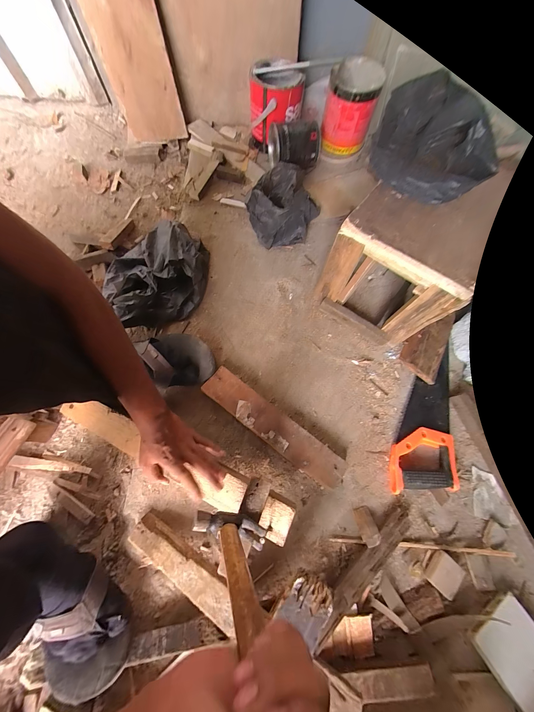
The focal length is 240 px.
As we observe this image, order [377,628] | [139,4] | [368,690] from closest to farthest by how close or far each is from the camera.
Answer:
1. [368,690]
2. [377,628]
3. [139,4]

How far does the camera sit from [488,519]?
434 millimetres

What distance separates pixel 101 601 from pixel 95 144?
1.214 metres

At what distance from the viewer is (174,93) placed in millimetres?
692

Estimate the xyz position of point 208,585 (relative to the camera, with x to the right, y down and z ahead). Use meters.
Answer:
(-0.087, 0.344, 0.354)

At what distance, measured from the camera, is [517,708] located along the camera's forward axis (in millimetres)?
332

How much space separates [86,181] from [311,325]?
0.834 metres

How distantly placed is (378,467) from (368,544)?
12.8cm

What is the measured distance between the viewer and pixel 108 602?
36.8cm

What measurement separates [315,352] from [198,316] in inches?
11.36

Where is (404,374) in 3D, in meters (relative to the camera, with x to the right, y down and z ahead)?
(0.310, 0.042, 0.531)

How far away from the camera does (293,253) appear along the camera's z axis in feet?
2.099

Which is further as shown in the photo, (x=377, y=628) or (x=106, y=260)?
(x=106, y=260)

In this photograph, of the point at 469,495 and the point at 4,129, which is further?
the point at 4,129

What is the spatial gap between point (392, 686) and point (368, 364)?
0.495 meters

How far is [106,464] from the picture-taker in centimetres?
47.7

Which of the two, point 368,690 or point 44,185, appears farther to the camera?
point 44,185

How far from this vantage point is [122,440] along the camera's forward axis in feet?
1.442

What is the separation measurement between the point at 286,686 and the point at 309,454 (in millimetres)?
313

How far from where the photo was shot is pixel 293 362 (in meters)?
0.531

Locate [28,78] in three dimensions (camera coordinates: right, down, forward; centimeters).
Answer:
(-81.7, -95.2, 81.0)

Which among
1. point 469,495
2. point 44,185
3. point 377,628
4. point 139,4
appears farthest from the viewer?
point 44,185

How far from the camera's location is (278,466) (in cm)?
45.8
